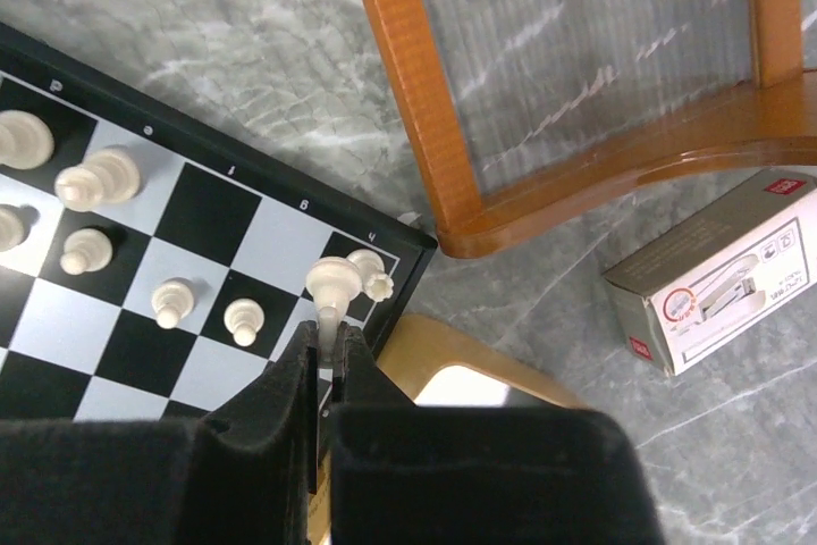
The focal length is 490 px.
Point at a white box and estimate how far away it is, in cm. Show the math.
Position in the image: (737, 260)
Edges: (693, 214), (760, 318)
Apparent span = √((760 - 693)² + (318 - 214)²) = 124 px
True span ≈ 6.2 cm
Depth = focal length · true span / apparent span = 490 · 6.2 / 124 = 24.5 cm
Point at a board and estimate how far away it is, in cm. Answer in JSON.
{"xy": [6, 340], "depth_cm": 18.6}
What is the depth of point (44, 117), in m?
0.169
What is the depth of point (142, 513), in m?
0.030
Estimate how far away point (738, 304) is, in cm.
24.4
